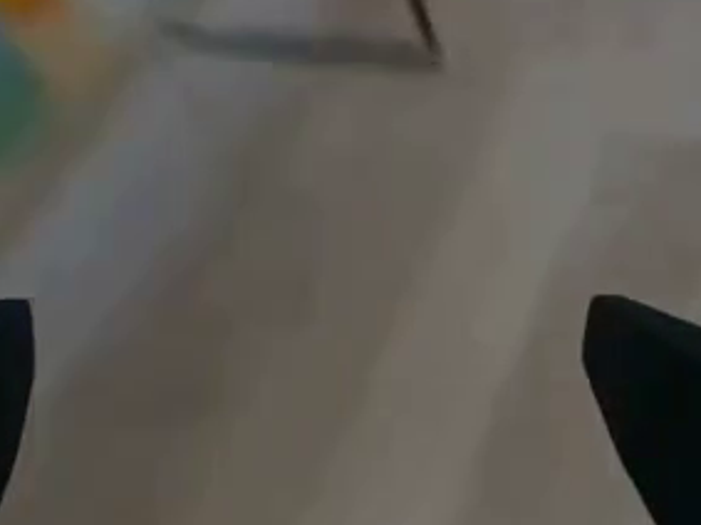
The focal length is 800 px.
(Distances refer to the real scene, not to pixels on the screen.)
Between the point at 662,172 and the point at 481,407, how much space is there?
0.115 m

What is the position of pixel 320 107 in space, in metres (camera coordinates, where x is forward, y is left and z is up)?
(0.394, 0.016, 0.076)

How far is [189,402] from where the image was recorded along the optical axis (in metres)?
0.321

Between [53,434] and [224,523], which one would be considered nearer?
[224,523]

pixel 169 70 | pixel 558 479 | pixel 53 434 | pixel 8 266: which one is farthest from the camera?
pixel 169 70

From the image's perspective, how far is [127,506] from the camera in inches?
11.90

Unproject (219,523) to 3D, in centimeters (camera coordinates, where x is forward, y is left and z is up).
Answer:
(28.9, 4.7, -9.2)

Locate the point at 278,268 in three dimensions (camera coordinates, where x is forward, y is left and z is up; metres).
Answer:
(0.345, 0.032, -0.002)

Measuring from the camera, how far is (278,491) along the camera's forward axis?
289 mm

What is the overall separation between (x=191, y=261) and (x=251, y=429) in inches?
3.62

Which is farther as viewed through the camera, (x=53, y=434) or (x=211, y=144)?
(x=211, y=144)

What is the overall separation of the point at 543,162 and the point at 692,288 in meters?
0.077

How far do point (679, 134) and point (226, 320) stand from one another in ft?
0.635

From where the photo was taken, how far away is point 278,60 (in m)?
0.424

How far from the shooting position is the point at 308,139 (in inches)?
15.13

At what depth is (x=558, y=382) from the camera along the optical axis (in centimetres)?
28.4

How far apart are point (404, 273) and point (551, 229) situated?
0.058 m

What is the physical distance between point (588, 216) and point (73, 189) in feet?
0.846

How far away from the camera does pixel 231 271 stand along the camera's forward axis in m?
0.352

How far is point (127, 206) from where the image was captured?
1.294ft

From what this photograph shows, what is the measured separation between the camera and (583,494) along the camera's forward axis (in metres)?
0.262

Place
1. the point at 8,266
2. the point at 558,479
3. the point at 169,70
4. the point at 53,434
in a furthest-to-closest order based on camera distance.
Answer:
the point at 169,70 → the point at 8,266 → the point at 53,434 → the point at 558,479

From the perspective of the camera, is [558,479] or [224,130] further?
[224,130]
